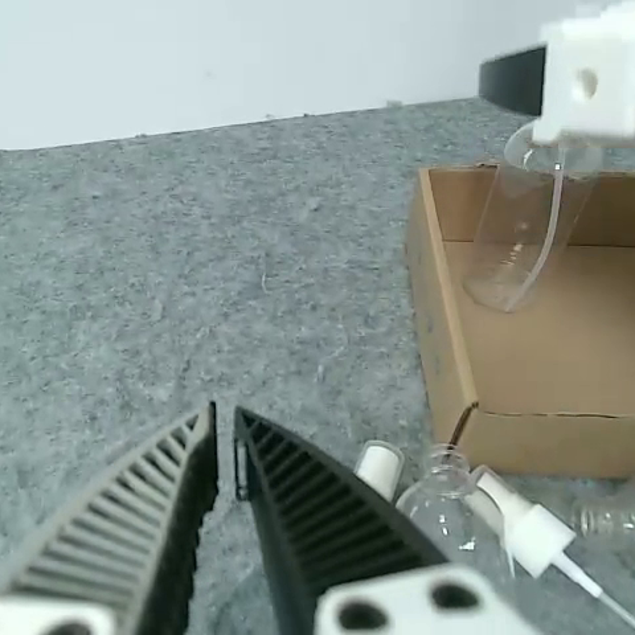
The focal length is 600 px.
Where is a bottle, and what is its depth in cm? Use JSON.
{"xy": [543, 184], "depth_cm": 25.3}
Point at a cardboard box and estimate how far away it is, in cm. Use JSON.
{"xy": [581, 384], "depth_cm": 26.8}
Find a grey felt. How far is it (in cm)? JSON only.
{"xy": [61, 298], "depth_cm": 30.1}
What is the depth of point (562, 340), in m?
0.284
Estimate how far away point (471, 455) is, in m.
0.225
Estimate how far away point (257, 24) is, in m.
0.384
